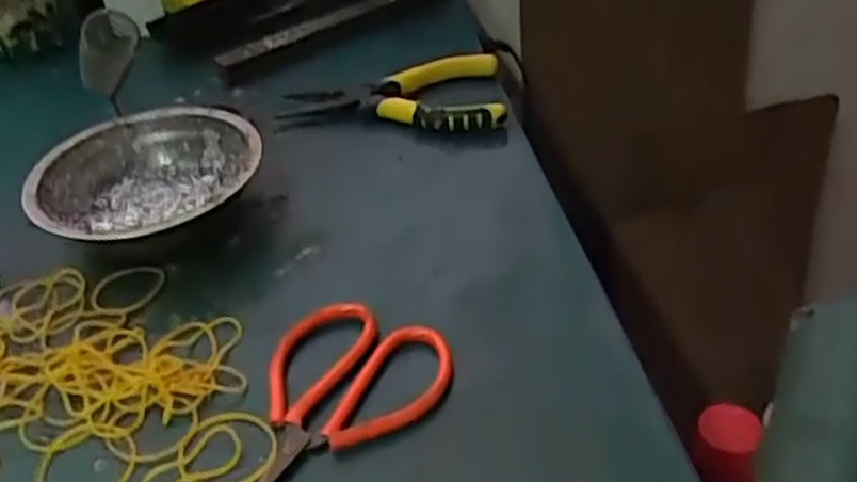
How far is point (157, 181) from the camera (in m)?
0.450
